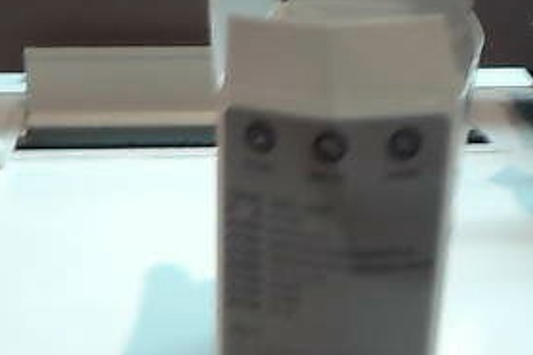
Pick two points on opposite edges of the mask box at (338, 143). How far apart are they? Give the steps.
True span ≈ 7.5 cm
Edges: (218, 128), (455, 158)
Apparent span = √((455 − 218)² + (158 − 128)²) = 239 px
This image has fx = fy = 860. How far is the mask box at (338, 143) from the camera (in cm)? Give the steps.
Distance from the camera = focal length × true span ÷ apparent span = 860 × 7.5 ÷ 239 = 27.0 cm
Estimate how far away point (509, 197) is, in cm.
59.4
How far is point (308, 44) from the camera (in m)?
0.256
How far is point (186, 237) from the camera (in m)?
0.538
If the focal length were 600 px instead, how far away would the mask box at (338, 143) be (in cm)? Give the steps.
Distance from the camera = focal length × true span ÷ apparent span = 600 × 7.5 ÷ 239 = 18.8 cm
